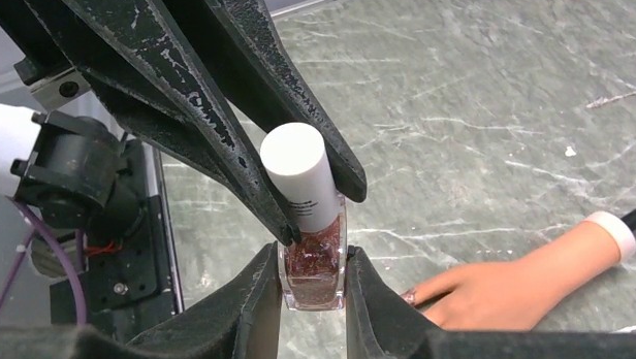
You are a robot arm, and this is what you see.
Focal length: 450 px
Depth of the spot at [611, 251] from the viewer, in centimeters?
37.3 cm
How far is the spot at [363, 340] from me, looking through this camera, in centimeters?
7.3 cm
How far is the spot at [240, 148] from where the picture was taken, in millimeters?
109 mm
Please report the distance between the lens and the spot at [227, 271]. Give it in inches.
18.1 in
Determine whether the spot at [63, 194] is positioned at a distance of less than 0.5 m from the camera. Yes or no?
Yes
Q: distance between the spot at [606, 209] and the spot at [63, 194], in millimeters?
502 mm
